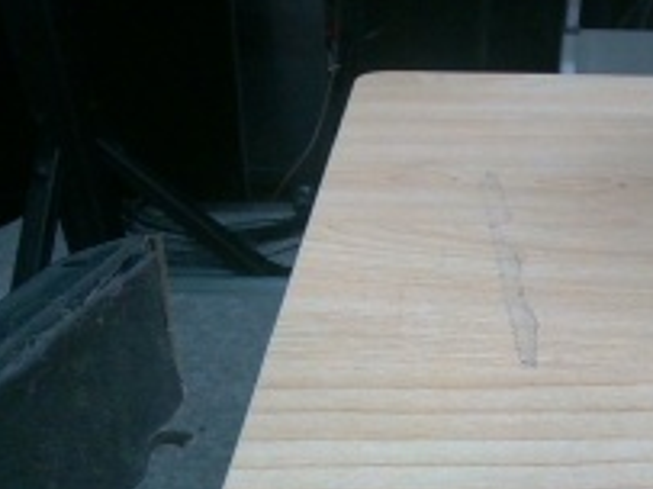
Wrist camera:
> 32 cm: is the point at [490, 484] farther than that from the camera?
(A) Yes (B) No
(B) No
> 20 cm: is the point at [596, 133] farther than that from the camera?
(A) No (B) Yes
(B) Yes
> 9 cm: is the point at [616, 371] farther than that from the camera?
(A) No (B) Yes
(B) Yes
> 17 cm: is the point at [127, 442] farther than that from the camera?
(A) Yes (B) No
(B) No
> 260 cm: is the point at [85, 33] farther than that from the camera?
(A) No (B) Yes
(A) No
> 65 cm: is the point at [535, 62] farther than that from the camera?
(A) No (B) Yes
(B) Yes
